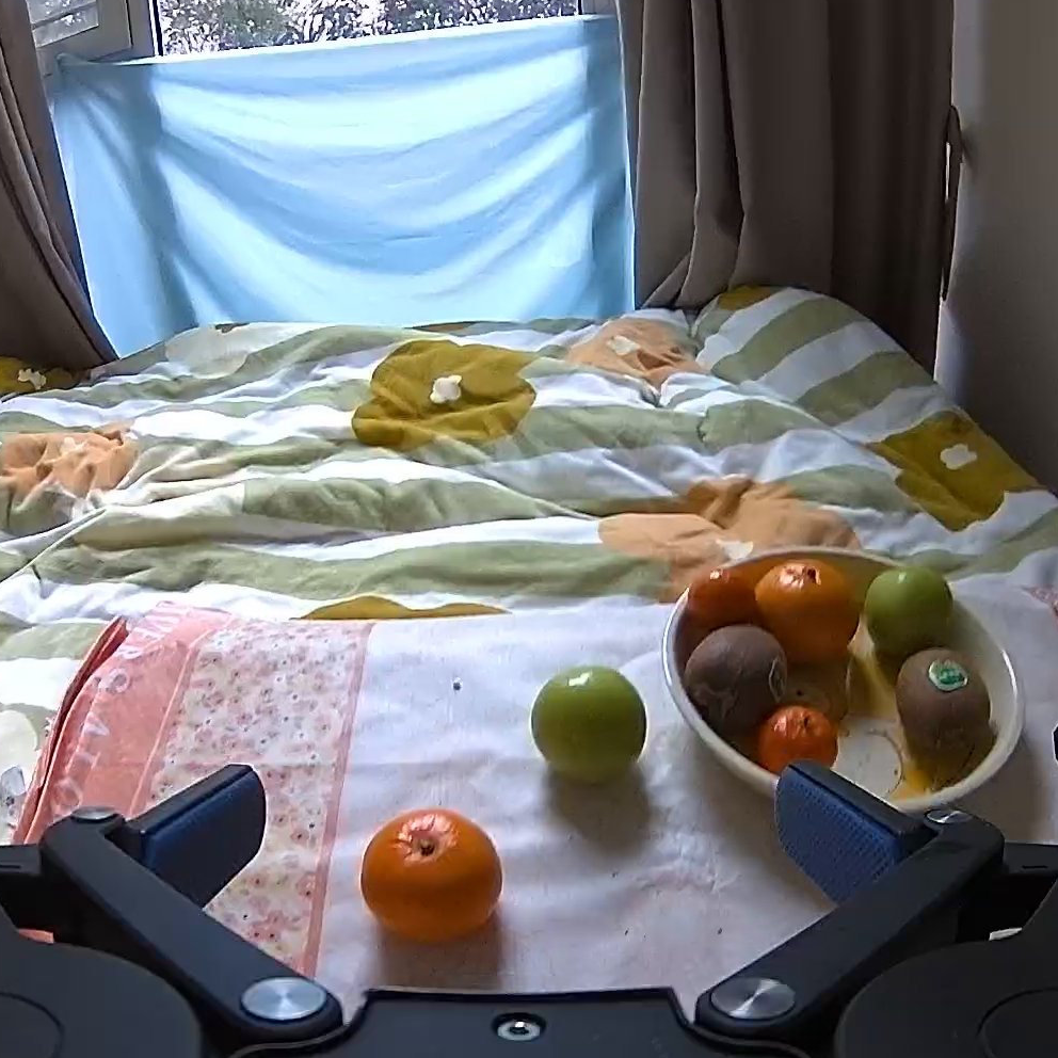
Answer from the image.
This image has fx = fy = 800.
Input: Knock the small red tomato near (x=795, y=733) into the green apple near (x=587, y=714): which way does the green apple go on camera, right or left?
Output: left
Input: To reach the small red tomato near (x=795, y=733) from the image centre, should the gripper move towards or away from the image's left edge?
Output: away from
